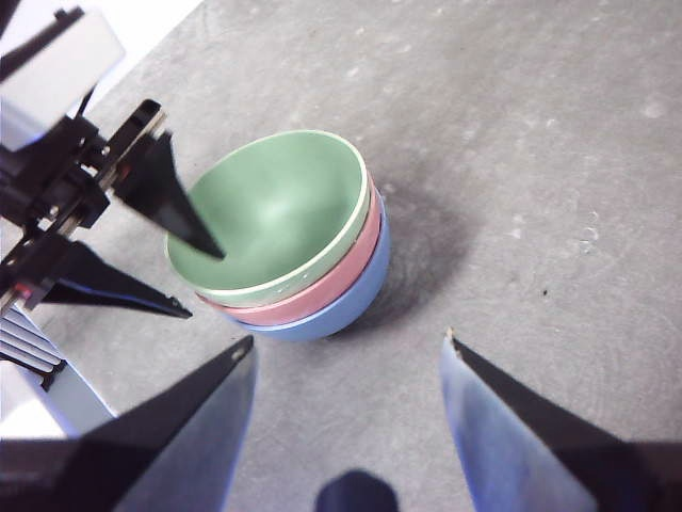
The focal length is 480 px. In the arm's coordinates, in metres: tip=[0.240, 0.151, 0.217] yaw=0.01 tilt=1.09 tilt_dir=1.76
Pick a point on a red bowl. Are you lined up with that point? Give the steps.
Red bowl: pixel (347, 266)
Spot straight below the gripper: (455, 508)
Offset right in the picture ≈ -0.036 m
Offset up in the picture ≈ 0.116 m
Picture right, in the arm's axes = (cos(yaw), sin(yaw)) = (cos(0.01), sin(0.01)) = (1.000, 0.010)
Picture up, in the arm's axes = (-sin(yaw), cos(yaw)) = (-0.010, 1.000)
Move = offset right × picture right + offset up × picture up = -0.036 × (1.000, 0.010) + 0.116 × (-0.010, 1.000) = (-0.037, 0.116) m
Goal = tip + move = (0.240, 0.151) + (-0.037, 0.116) = (0.203, 0.267) m
Length of the move = √((-0.037)² + 0.116²) = 0.122 m
Lined up (within 0.02 m)? 0.122 ≥ 0.02, so no
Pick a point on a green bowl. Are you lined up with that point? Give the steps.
Green bowl: pixel (283, 209)
Spot straight below the gripper: (455, 508)
Offset right in the picture ≈ -0.103 m
Offset up in the picture ≈ 0.215 m
Picture right, in the arm's axes = (cos(yaw), sin(yaw)) = (cos(0.01), sin(0.01)) = (1.000, 0.010)
Picture up, in the arm's axes = (-sin(yaw), cos(yaw)) = (-0.010, 1.000)
Move = offset right × picture right + offset up × picture up = -0.103 × (1.000, 0.010) + 0.215 × (-0.010, 1.000) = (-0.105, 0.214) m
Goal = tip + move = (0.240, 0.151) + (-0.105, 0.214) = (0.135, 0.365) m
Length of the move = √((-0.105)² + 0.214²) = 0.238 m
Lined up (within 0.02 m)? 0.238 ≥ 0.02, so no
